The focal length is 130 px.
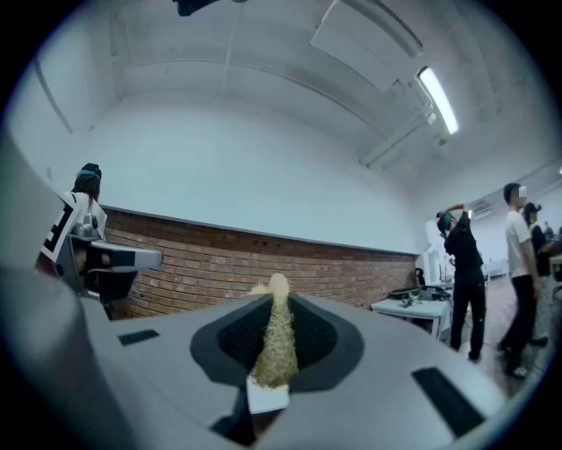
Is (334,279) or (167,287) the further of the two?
(334,279)

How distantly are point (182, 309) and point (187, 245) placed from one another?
45.7cm

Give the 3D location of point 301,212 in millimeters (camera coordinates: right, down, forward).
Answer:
(164, -124, 1112)

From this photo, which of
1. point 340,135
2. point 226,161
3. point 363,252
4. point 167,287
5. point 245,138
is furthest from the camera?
point 340,135

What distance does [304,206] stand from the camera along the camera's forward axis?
3.745ft

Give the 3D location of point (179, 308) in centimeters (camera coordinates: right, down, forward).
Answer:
(-70.6, 56.4, 69.0)

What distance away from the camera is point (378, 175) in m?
2.006

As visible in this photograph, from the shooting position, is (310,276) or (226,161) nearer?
(226,161)

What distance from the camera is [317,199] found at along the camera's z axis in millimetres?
1224

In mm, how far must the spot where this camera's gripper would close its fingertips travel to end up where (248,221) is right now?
848

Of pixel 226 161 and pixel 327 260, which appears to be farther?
pixel 327 260

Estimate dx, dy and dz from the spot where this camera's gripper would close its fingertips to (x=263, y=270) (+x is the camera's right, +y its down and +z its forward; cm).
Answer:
(-13.6, 28.5, 89.2)

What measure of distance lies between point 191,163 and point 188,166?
0.035 meters

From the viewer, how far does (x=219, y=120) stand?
3.459 ft

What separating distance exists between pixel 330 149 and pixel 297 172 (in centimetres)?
80.7

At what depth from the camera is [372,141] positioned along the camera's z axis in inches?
68.71

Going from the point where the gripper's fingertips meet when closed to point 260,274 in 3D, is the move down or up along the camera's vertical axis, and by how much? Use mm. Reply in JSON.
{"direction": "down", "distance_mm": 314}

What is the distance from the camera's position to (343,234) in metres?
1.236

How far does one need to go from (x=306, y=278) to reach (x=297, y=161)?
1.134 m

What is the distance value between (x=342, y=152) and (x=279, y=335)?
7.151ft

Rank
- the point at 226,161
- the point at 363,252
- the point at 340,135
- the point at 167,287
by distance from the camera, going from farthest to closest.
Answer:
the point at 340,135 → the point at 363,252 → the point at 226,161 → the point at 167,287

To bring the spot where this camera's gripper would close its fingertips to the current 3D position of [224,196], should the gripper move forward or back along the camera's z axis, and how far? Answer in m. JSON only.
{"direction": "forward", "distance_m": 0.795}

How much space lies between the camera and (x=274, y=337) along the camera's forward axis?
8.6cm

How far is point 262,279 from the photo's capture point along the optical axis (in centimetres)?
97.6

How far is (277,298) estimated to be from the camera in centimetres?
10.9

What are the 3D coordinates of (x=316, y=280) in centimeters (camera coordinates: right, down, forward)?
(31.2, 49.1, 114.0)

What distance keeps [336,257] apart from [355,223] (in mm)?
432
